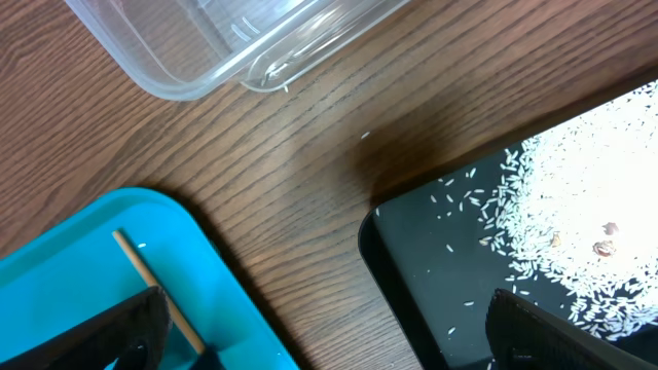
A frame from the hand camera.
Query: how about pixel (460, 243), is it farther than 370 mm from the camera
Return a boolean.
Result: False
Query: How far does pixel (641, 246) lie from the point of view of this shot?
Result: It's about 214 mm away.
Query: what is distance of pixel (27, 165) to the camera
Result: It's about 248 mm away.
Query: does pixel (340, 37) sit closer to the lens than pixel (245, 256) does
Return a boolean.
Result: True
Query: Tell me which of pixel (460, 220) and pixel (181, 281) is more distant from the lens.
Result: That's pixel (181, 281).
